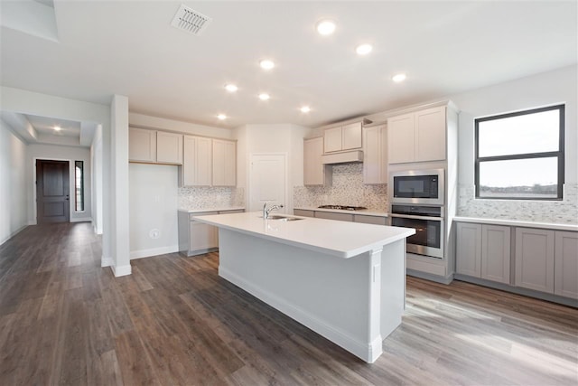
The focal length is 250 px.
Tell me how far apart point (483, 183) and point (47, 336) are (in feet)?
16.8

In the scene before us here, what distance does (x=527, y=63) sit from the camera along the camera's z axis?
276 cm

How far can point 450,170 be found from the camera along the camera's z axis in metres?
3.37

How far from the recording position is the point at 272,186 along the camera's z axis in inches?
206

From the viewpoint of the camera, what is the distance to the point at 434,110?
132 inches

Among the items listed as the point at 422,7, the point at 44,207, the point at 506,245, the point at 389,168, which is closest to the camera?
the point at 422,7

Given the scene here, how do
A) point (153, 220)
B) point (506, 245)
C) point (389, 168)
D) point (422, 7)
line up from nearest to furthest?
point (422, 7)
point (506, 245)
point (389, 168)
point (153, 220)

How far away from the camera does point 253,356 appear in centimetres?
190

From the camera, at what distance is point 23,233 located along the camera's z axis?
659cm

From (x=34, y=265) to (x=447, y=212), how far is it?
6.26 meters

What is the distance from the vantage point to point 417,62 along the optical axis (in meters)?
2.72

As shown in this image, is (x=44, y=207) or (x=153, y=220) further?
(x=44, y=207)

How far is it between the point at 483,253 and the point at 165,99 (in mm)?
4839

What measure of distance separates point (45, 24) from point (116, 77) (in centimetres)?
80

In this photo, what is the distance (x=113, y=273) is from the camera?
3752mm

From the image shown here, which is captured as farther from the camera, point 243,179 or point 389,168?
point 243,179

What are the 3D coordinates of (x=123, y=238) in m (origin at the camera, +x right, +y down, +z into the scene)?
(-2.40, 0.65, 3.68)

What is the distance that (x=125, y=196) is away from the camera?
145 inches

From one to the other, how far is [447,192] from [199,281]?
347 centimetres

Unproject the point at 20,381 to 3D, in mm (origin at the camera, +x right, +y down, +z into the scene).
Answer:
(-1757, 1234, 1666)

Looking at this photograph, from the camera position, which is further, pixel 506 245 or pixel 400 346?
pixel 506 245

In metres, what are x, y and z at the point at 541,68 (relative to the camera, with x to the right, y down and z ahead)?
(2.84, -1.40, 2.87)

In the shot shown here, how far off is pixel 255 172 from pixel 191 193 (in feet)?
4.51
